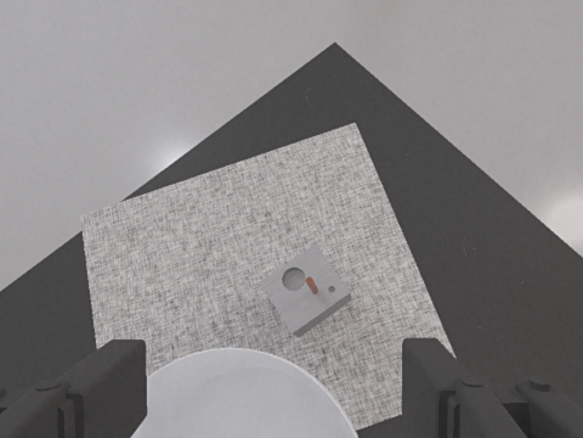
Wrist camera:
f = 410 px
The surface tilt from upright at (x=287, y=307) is 90 deg.
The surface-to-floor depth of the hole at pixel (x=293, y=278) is 0.5 inches.
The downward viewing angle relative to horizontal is 68 deg.
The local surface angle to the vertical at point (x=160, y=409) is 16 deg.
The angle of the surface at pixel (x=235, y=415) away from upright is 90 deg.
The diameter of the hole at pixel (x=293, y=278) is 1.0 inches.
